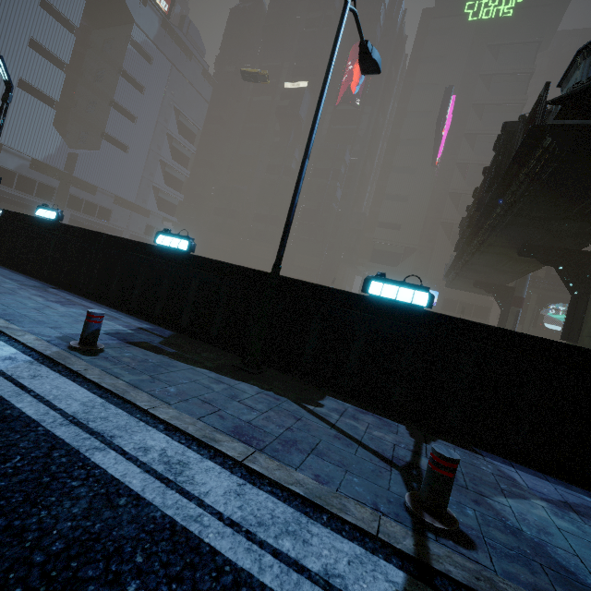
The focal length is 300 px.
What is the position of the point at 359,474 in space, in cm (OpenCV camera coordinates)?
(67, 186, 308)

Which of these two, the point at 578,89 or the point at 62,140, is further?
the point at 62,140

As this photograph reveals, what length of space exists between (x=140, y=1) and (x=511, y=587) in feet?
266

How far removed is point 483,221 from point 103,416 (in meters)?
20.2

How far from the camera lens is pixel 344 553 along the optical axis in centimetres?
203

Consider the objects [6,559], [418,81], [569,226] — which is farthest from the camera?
[418,81]

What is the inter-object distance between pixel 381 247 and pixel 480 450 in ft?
200

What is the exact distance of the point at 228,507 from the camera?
7.08 ft

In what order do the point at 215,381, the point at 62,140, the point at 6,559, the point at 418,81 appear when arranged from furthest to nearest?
the point at 418,81, the point at 62,140, the point at 215,381, the point at 6,559

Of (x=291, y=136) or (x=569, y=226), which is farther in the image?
(x=291, y=136)

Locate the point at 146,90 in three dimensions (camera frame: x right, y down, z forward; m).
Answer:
(-29.48, -40.43, 58.41)

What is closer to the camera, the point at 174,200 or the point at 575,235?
the point at 575,235

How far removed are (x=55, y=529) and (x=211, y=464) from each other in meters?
1.17

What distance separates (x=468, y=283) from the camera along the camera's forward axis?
32.7 m

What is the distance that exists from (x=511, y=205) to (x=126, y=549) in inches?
660

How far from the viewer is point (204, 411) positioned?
3.56 meters

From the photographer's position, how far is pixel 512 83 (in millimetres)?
56375

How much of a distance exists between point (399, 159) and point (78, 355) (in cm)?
6972

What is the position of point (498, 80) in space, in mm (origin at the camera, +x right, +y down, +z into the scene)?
(39334, -41664, 57344)

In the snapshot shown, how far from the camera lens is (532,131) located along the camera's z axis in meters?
9.68

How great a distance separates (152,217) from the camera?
218 feet

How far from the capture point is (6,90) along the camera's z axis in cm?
1032

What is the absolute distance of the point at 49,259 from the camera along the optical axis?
953 centimetres
